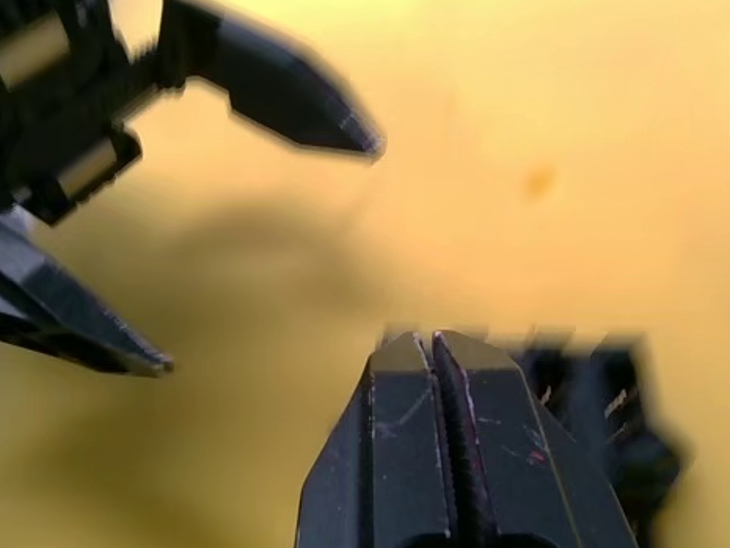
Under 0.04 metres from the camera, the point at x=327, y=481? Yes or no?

no

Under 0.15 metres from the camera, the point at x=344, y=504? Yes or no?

yes

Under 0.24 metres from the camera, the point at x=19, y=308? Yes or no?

yes

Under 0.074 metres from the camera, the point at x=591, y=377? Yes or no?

no

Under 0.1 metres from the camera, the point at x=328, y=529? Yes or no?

yes

